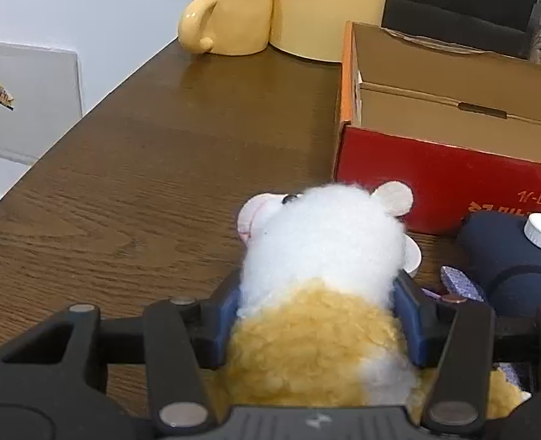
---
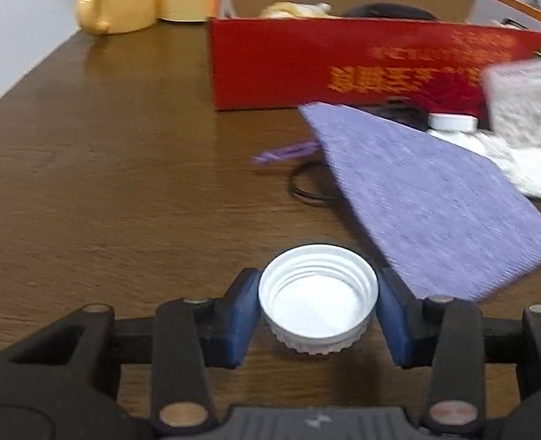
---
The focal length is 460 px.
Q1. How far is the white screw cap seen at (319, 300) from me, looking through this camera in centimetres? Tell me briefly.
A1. It's roughly 14.9 cm from the lens.

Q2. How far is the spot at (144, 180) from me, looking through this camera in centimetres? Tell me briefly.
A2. Roughly 27.0 cm.

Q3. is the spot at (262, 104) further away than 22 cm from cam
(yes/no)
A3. yes

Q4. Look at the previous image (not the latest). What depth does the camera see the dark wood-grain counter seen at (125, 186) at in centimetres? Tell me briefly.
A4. It's about 31.2 cm away.

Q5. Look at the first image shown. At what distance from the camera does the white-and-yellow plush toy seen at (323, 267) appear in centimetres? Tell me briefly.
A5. That's 12.8 cm.

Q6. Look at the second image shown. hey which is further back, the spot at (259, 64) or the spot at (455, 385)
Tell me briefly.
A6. The spot at (259, 64).

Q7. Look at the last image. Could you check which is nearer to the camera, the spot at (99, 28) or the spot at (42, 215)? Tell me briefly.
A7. The closer one is the spot at (42, 215).

